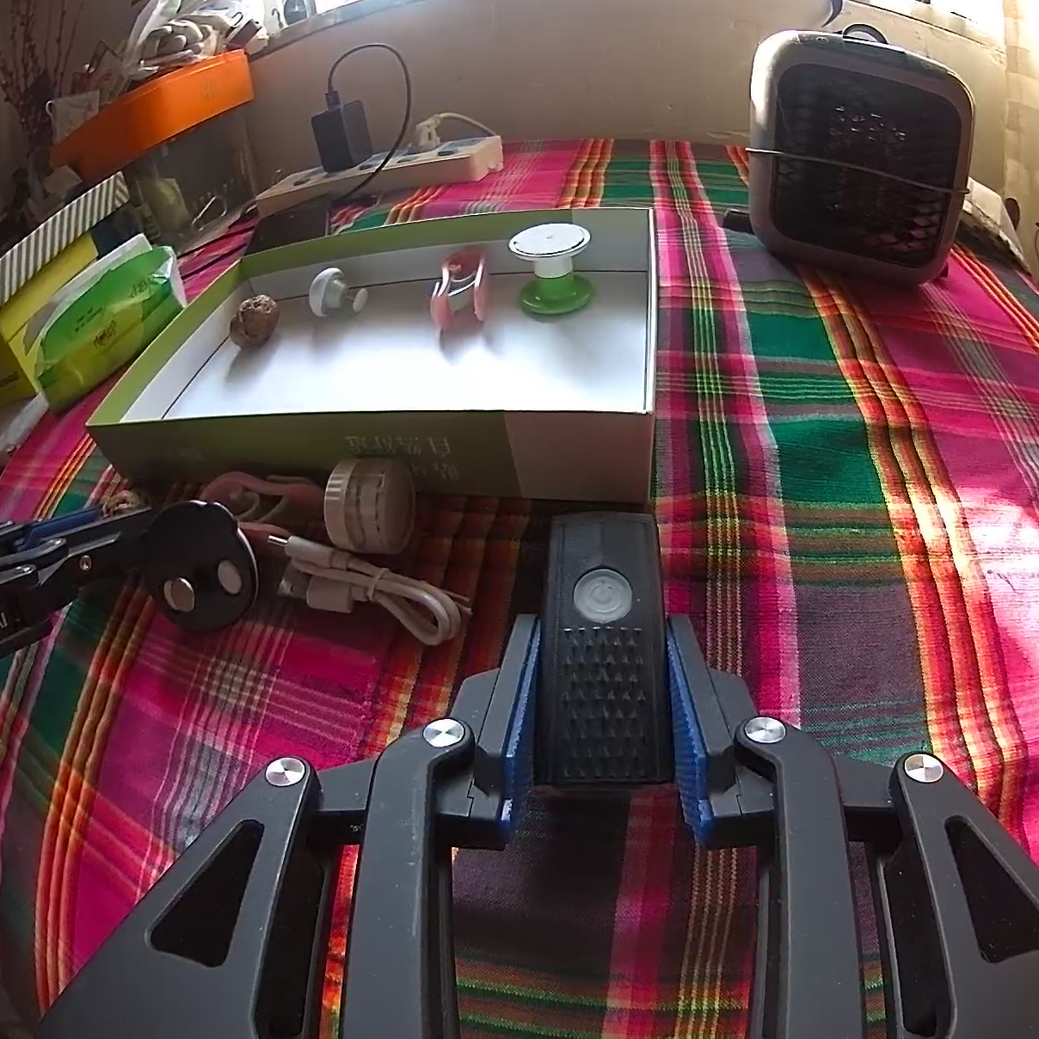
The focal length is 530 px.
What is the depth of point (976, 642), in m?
0.12
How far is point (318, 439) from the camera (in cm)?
14.0
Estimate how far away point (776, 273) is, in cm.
24.4
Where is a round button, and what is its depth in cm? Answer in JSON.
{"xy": [604, 595], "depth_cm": 11.2}
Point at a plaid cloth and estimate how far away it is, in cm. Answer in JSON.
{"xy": [902, 455], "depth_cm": 16.2}
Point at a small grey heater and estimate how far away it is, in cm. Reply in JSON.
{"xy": [859, 154], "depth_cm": 19.1}
